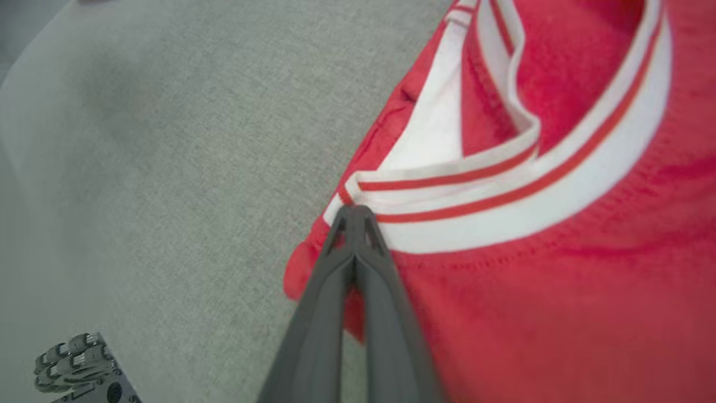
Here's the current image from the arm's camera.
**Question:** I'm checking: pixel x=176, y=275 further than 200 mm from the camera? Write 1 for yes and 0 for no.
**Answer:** 0

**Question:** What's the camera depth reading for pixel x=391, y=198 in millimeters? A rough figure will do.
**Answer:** 105 mm.

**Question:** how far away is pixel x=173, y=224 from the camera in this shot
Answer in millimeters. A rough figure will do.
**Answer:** 136 mm.

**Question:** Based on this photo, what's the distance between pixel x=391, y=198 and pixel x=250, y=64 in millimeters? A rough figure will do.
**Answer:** 120 mm.

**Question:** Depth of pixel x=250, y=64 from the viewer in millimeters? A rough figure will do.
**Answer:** 157 mm.

